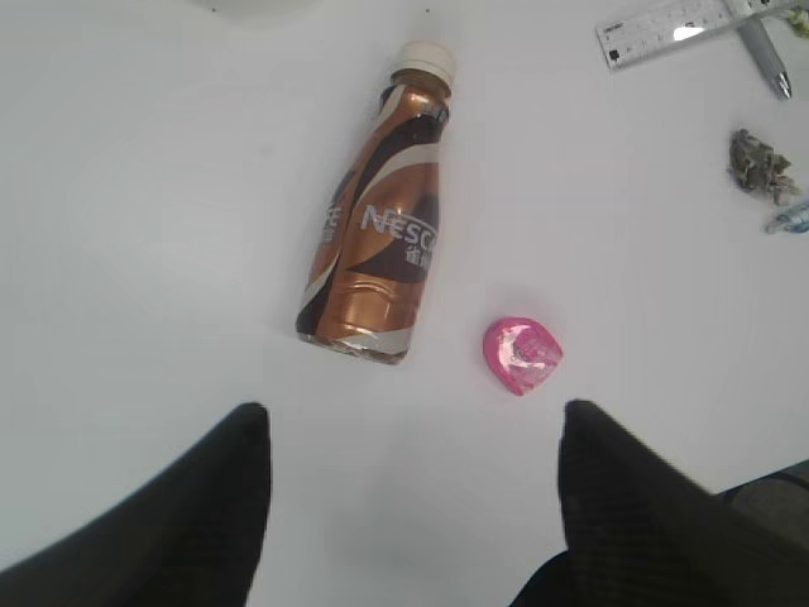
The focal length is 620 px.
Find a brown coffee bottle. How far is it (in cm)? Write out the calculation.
Position in the image: (377, 242)
Endpoints: (347, 353), (431, 43)
Span in pixels = sqrt((431 - 347)**2 + (353 - 43)**2) = 321 px
Physical span ~ 16.3 cm
Depth = focal length * physical span / span in pixels = 620 * 16.3 / 321 = 31.5 cm
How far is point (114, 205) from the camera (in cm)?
32.6
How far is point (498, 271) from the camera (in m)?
0.356
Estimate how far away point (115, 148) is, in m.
0.328
